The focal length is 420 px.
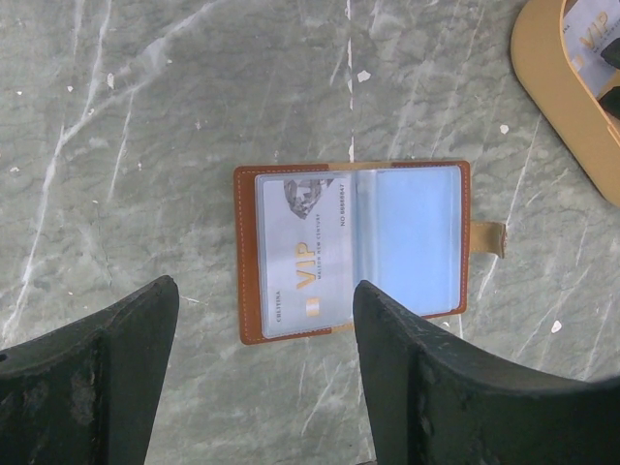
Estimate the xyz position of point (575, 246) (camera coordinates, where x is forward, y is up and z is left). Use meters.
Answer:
(0.335, -0.011, -0.205)

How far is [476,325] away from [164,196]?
0.233 metres

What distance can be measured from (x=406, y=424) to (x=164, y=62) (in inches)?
8.21

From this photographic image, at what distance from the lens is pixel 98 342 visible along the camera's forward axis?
0.272ft

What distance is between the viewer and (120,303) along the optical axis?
4.26 inches

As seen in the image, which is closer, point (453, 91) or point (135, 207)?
point (135, 207)

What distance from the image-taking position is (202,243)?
0.768 feet

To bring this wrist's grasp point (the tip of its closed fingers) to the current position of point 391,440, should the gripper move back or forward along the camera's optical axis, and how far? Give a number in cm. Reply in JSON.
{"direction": "back", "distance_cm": 5.1}

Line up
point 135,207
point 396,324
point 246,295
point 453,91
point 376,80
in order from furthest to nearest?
point 453,91 → point 376,80 → point 246,295 → point 135,207 → point 396,324

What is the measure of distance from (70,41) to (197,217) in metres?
0.109

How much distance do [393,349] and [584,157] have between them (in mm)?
288

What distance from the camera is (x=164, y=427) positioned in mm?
237

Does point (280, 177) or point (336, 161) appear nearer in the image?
point (280, 177)

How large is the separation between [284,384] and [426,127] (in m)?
0.188

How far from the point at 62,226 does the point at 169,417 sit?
12.4 cm

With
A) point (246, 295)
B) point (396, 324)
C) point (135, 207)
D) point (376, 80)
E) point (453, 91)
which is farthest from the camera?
point (453, 91)

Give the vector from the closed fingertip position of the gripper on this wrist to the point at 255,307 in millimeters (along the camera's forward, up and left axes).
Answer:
(94, -25, 16)

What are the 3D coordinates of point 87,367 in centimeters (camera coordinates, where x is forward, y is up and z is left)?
(7.6, -2.6, 4.2)

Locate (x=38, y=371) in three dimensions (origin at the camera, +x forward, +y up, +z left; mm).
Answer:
(63, -22, 43)

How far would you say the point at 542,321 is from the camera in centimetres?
33.0

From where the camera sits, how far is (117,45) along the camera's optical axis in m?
0.209

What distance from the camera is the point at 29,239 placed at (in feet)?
0.665

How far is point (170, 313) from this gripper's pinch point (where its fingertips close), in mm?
34

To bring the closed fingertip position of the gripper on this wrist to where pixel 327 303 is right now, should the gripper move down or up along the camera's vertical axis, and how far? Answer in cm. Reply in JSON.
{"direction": "down", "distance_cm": 2.5}

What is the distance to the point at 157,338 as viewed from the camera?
0.121 metres

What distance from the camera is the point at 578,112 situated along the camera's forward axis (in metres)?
0.278

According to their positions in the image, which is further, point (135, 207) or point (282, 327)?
point (282, 327)
